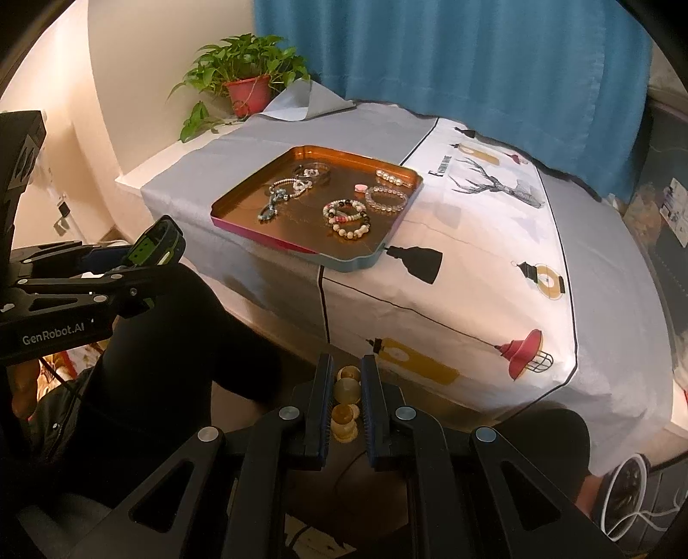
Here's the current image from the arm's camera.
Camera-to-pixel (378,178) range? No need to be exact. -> approximately 41 cm
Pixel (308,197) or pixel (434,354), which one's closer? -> pixel (434,354)
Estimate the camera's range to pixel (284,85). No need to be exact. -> approximately 61 cm
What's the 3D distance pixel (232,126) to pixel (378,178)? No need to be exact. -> approximately 56 cm
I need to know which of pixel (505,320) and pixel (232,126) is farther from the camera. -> pixel (232,126)
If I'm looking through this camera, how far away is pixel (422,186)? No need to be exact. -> approximately 39 cm
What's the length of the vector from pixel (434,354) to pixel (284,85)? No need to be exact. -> approximately 82 cm
